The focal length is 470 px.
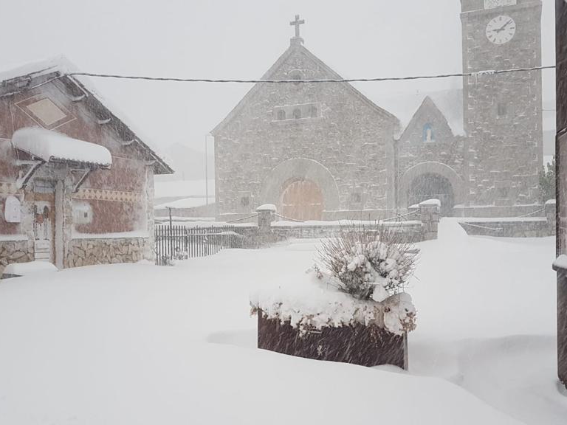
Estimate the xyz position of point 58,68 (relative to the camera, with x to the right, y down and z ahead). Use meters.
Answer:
(-5.22, -3.33, 10.84)

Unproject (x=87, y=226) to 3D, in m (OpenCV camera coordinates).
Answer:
(-5.21, 0.38, 12.43)

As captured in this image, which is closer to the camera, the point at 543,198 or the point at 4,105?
the point at 4,105

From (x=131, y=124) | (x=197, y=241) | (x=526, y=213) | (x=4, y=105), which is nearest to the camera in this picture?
(x=4, y=105)

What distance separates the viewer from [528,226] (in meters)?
19.7

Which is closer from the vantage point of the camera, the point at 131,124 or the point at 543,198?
the point at 131,124

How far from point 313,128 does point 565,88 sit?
18.9m

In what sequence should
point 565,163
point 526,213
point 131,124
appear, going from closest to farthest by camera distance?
point 565,163, point 131,124, point 526,213

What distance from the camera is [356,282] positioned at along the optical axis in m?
5.13

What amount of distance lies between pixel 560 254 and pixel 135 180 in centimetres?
1166

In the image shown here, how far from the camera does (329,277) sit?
547 cm

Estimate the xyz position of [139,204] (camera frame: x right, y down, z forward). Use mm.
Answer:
(-4347, -234, 14171)

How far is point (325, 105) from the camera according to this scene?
23.3 metres

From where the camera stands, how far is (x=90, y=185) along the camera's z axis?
1258 centimetres

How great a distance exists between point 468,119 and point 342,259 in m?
20.3

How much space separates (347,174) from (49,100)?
14620 millimetres

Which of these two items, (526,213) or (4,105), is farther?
(526,213)

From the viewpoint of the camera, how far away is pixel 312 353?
16.3 ft

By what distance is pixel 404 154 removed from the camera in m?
23.7

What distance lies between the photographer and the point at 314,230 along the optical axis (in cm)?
1872

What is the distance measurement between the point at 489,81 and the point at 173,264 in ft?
58.4

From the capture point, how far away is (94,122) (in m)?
12.8

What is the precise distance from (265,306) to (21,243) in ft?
26.7
